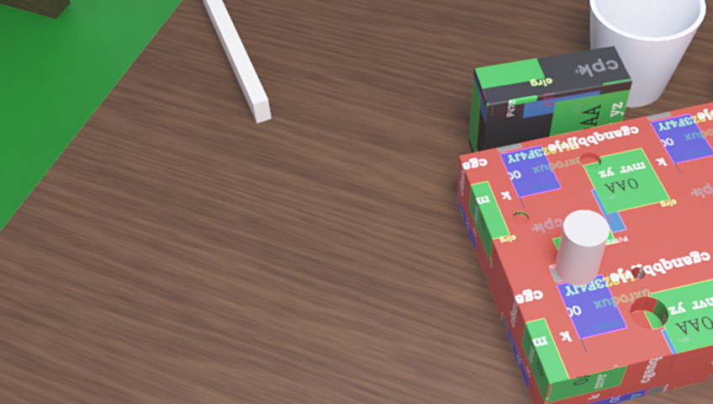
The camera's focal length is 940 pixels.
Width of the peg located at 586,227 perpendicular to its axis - 3 cm
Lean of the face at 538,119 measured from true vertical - 0 deg
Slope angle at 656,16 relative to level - 81 deg
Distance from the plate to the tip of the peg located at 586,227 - 4 cm
